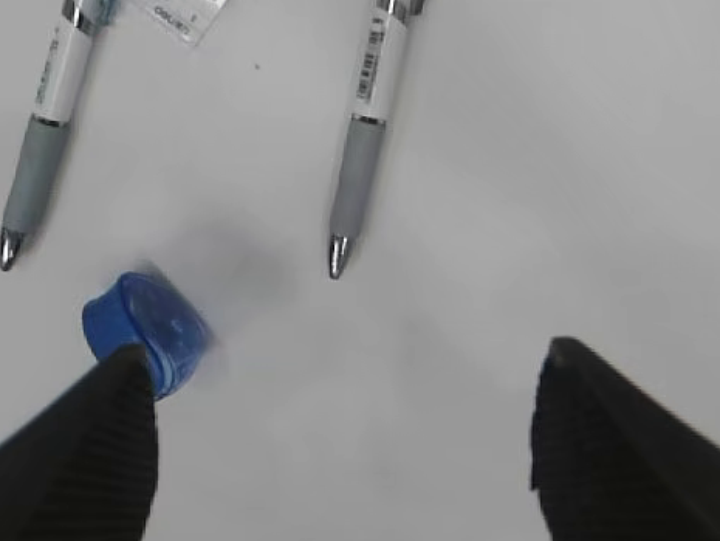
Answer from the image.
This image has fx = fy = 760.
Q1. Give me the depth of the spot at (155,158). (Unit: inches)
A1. 10.0 inches

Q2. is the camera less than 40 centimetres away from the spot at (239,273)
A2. Yes

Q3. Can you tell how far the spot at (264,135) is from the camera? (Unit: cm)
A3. 25.0 centimetres

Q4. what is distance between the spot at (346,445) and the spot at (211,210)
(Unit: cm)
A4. 9.7 centimetres

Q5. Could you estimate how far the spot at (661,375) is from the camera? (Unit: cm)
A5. 26.5 centimetres

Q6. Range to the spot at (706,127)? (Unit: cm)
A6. 24.1 centimetres

